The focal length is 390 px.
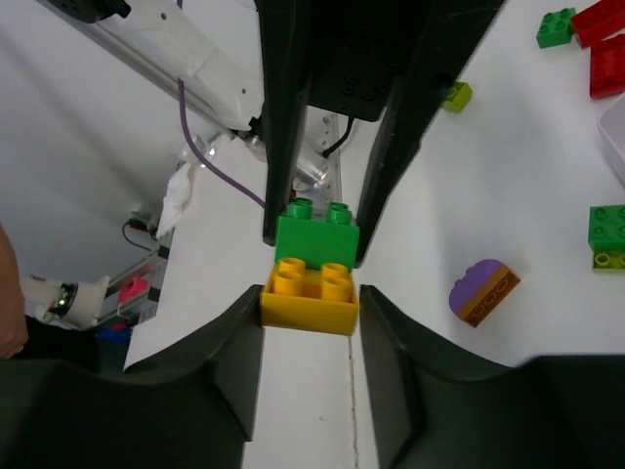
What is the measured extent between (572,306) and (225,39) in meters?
0.80

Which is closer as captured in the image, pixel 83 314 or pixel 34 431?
pixel 34 431

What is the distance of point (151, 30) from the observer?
0.39m

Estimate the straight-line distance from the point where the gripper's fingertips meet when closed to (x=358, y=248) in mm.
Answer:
29

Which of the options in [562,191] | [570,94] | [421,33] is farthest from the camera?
[570,94]

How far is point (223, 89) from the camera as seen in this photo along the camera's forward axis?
18.32 inches

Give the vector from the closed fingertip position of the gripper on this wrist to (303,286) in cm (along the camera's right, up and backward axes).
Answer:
(-0.3, 0.5, 1.7)

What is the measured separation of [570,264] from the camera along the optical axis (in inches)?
13.20

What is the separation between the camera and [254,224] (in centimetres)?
70.7

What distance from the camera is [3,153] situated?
1.09m

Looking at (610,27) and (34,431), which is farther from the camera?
(610,27)

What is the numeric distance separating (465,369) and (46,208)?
1565mm

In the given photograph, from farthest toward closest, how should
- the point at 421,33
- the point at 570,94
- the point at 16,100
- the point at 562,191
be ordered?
the point at 16,100
the point at 570,94
the point at 562,191
the point at 421,33

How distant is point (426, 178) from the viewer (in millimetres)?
483

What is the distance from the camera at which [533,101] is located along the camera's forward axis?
1.391 ft

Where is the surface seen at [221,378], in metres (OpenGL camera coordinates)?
(-0.019, -0.026, -0.072)

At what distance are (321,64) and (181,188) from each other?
2.953ft

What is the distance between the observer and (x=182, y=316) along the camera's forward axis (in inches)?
29.60

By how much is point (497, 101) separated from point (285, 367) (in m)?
0.43

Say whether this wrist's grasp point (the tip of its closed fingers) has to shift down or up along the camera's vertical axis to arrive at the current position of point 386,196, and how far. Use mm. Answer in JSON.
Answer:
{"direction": "up", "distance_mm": 38}

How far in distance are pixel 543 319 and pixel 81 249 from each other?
64.63 inches

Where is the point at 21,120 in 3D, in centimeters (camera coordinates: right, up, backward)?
(-78.8, 31.3, -100.5)

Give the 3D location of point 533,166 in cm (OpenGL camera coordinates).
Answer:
(22.1, 7.5, -39.4)

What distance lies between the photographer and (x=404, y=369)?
0.07 meters

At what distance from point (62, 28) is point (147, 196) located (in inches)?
22.75

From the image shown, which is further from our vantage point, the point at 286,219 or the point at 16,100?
the point at 16,100

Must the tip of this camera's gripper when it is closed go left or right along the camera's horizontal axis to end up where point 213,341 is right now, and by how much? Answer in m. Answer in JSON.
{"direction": "left", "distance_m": 0.022}
